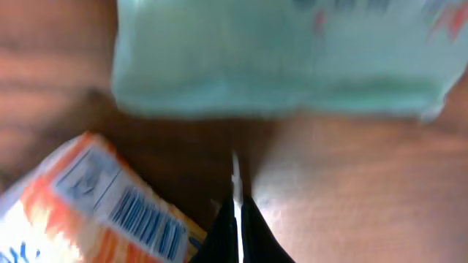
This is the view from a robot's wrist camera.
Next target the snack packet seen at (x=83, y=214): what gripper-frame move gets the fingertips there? Left: 0.041 metres, up: 0.023 metres, back: 0.022 metres
